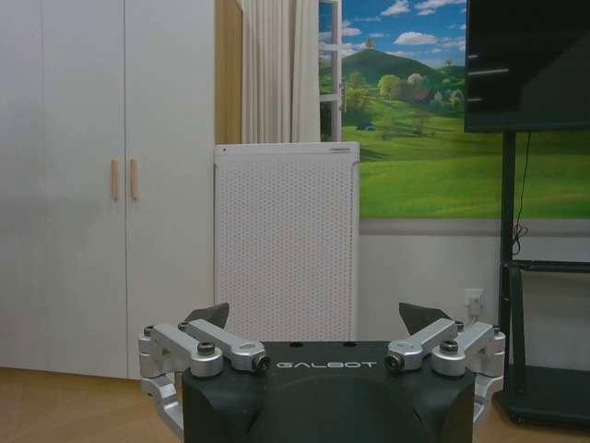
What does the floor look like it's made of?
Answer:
It looks like wood or a wood-effect material.
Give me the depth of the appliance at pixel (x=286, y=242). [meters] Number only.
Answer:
1.37
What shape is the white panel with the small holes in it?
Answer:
It is an upright rectangle.
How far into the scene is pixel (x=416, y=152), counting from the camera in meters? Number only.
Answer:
1.78
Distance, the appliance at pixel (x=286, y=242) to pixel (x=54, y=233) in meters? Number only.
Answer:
1.04
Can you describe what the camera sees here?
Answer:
The view shows an indoor room with a tall pale cabinet on the left, a white perforated panel standing in the middle, and a dark screen on a black stand on the right. Behind them are a light curtain and a colourful picture of green hills under a blue sky. Part of a black and silver robot gripper is visible at the bottom.
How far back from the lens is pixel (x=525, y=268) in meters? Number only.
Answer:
1.49
